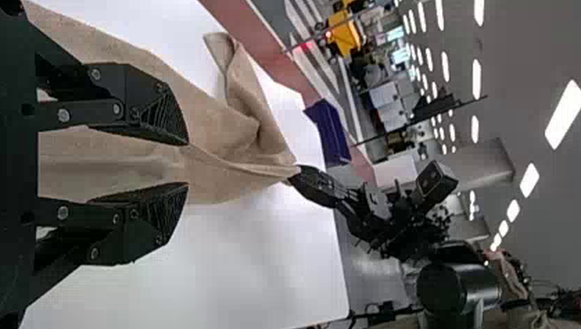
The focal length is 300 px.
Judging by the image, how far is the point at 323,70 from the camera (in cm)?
557.0

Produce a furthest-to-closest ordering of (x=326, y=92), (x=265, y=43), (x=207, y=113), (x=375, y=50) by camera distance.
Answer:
(x=375, y=50), (x=326, y=92), (x=265, y=43), (x=207, y=113)

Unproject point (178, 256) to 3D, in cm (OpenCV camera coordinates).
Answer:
(-13.5, 11.0, 36.1)

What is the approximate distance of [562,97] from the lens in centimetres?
336.9

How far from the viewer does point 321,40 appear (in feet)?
19.584

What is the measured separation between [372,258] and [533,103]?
123.64 inches

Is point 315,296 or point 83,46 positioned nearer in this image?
point 83,46

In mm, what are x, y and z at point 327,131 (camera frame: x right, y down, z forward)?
(313, -278, 2510)

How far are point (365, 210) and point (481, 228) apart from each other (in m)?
8.227

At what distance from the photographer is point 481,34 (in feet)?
16.070

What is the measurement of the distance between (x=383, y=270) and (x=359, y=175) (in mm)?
1695

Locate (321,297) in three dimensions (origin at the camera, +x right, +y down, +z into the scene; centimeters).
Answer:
(6.9, 30.0, 67.4)

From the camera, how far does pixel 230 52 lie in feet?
2.059

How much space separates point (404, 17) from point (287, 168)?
877.6 cm

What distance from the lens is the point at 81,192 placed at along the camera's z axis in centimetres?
27.4

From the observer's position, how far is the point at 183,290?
35.3cm

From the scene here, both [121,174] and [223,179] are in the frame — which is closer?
[121,174]

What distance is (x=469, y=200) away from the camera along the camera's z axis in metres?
7.323

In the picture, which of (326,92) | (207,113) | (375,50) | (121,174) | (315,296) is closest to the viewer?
(121,174)

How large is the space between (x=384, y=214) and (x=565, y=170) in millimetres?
4755

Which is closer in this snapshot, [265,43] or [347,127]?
[265,43]

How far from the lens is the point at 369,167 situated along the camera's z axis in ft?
22.259

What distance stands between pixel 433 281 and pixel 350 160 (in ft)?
7.420
